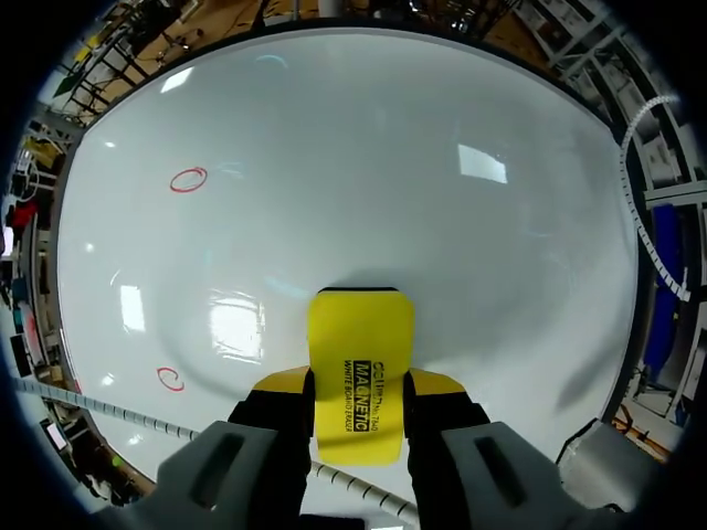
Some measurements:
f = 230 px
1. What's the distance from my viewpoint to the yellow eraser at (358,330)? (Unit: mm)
107 millimeters.
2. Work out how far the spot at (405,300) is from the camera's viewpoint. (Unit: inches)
4.2 inches.
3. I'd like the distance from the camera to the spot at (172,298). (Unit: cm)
12.7 centimeters.
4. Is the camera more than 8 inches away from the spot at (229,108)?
No.
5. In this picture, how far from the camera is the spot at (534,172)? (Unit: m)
0.128 meters.
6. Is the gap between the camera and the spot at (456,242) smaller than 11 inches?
Yes.
